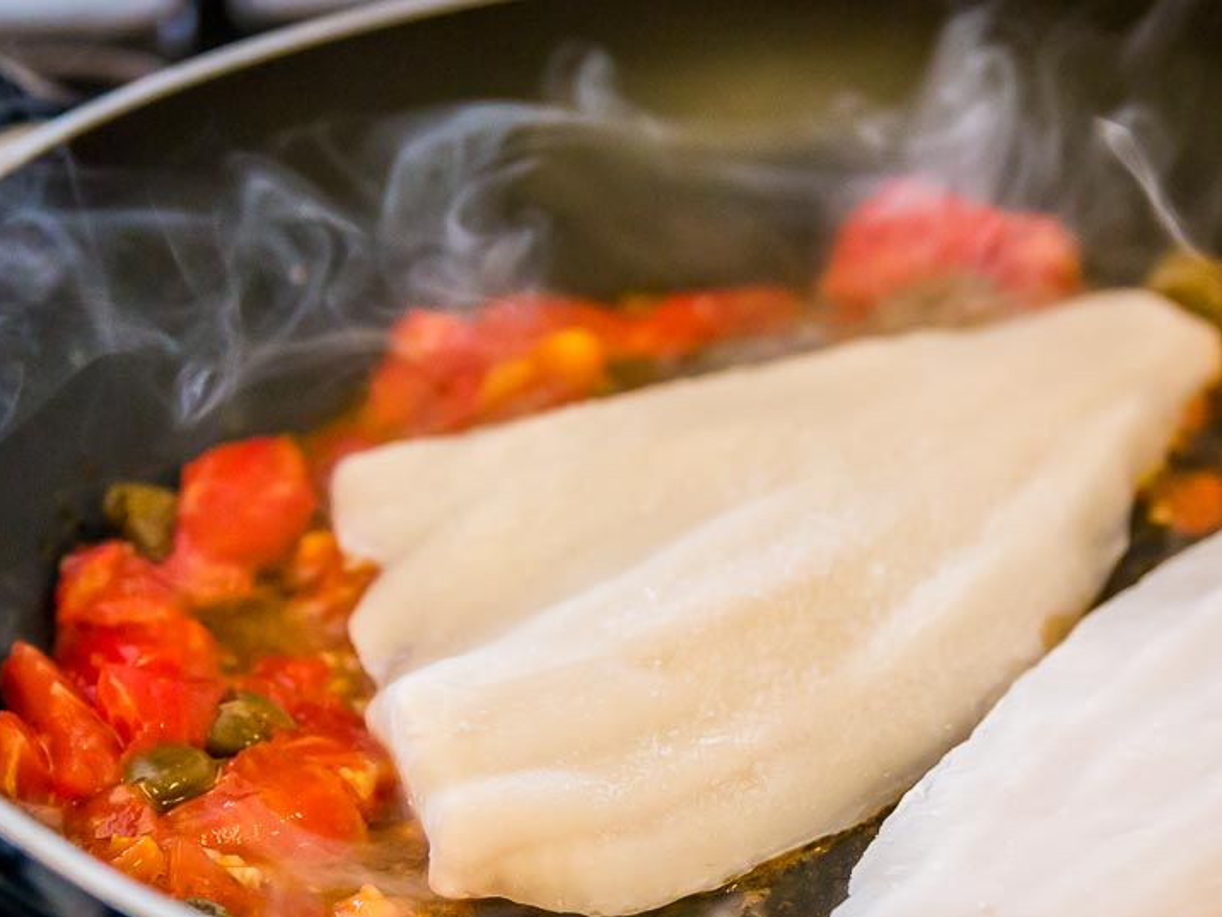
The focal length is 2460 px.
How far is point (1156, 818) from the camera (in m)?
0.319
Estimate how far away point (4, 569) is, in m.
0.363
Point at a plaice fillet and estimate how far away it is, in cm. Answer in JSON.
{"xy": [739, 593], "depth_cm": 35.3}
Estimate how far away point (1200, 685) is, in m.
0.340
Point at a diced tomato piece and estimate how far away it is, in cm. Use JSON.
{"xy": [944, 248], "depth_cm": 43.1}
